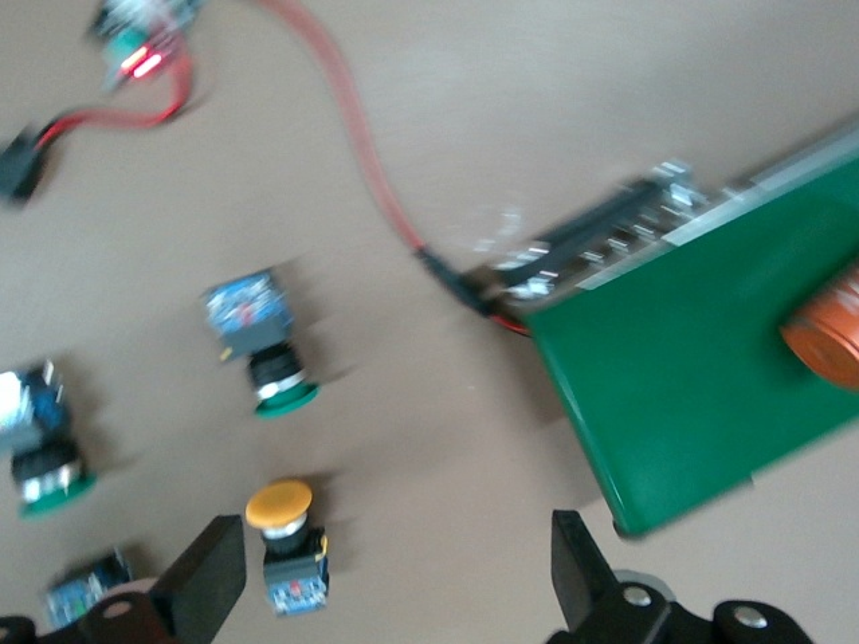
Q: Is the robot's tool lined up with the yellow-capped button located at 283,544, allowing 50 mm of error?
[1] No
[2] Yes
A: 1
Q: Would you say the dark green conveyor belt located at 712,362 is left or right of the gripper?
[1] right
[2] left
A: 1
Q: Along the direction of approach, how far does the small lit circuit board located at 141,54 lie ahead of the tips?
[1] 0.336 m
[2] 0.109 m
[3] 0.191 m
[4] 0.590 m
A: 2
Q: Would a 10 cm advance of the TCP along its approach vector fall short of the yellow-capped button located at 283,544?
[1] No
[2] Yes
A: 2
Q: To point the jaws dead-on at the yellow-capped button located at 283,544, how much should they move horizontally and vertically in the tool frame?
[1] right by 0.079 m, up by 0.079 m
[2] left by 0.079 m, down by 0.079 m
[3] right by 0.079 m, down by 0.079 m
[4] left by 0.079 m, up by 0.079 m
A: 2
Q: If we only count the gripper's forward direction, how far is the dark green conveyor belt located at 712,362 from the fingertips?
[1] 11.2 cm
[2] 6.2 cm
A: 1
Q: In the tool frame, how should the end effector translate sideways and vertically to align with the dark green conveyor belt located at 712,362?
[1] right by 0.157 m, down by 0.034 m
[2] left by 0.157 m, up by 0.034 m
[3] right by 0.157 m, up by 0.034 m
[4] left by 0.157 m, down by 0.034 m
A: 3
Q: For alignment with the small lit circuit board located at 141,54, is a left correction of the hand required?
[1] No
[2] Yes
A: 2
